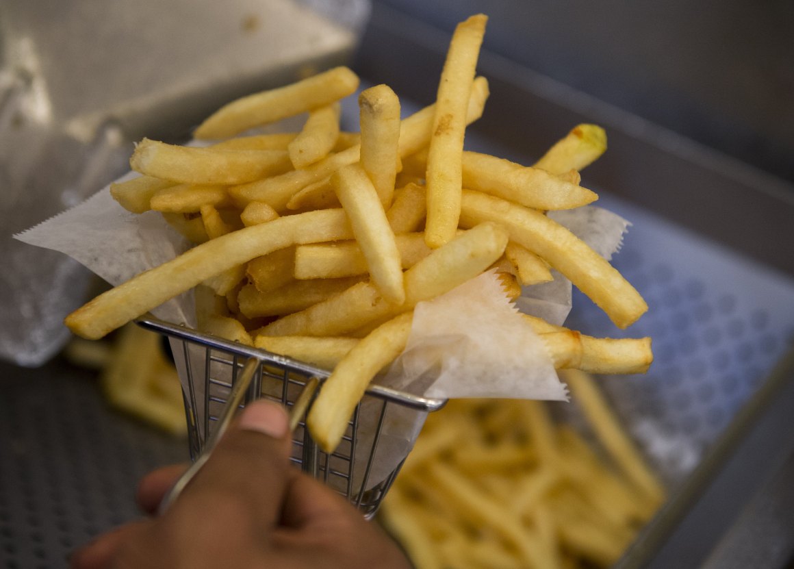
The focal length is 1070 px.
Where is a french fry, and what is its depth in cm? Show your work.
Location: (201, 270)
Opposite edges: (68, 324), (343, 212)
Span in pixels = sqrt((343 - 68)**2 + (324 - 212)**2) = 297 px
Real span ~ 9.2 cm
Distance from the camera = focal length * real span / span in pixels = 1070 * 9.2 / 297 = 33.1 cm
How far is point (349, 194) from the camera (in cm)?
32.5
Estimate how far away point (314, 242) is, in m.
0.341
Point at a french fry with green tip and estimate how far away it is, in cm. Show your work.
Location: (575, 150)
Opposite edges: (534, 167), (606, 133)
Span in pixels = sqrt((606 - 534)**2 + (167 - 133)**2) = 80 px
Real span ~ 2.8 cm
Distance from the camera = focal length * real span / span in pixels = 1070 * 2.8 / 80 = 37.5 cm
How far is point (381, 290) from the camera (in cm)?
32.3
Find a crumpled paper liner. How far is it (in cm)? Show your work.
Location: (439, 322)
Opposite edges: (15, 236), (544, 350)
Span in pixels = sqrt((544 - 15)**2 + (350 - 236)**2) = 541 px
Real span ~ 17.1 cm
Distance from the camera = focal length * real span / span in pixels = 1070 * 17.1 / 541 = 33.8 cm
